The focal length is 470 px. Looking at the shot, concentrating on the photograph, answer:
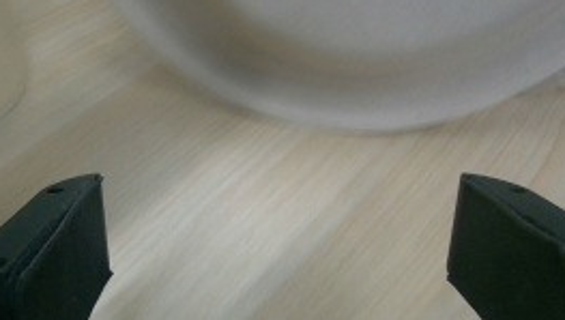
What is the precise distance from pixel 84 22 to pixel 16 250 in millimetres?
125

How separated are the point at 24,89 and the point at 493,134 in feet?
0.525

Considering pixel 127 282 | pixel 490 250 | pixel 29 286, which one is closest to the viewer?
pixel 29 286

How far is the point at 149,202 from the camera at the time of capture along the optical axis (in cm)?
13.4

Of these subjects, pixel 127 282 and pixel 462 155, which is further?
pixel 462 155

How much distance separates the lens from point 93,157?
13.8 cm

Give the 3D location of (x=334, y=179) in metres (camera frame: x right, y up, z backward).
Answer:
(0.016, -0.006, -0.149)

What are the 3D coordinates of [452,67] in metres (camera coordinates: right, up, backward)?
(0.062, 0.034, -0.180)

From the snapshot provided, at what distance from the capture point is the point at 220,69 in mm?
164

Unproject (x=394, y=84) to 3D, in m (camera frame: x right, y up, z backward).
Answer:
(0.040, 0.027, -0.175)

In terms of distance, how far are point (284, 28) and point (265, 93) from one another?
0.101ft

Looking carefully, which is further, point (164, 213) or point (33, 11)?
point (33, 11)

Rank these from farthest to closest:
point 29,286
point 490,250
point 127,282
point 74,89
1. point 74,89
2. point 127,282
3. point 490,250
4. point 29,286

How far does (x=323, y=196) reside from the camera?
0.145m

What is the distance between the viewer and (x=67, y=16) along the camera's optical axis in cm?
16.4

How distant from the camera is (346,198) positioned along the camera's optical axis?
5.76 inches

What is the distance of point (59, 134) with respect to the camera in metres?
0.140

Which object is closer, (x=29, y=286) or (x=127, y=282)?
(x=29, y=286)

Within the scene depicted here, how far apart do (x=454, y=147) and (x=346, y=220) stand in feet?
0.166

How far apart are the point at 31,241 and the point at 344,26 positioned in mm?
141

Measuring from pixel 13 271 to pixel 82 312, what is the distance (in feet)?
0.079

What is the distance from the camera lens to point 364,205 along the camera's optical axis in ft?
0.480

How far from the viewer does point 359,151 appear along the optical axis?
0.514 feet
